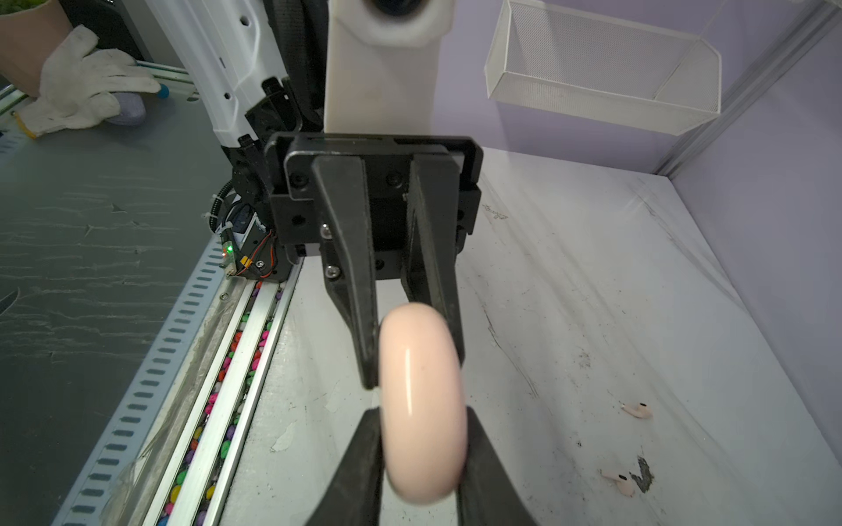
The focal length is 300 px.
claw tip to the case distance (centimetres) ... 3.6
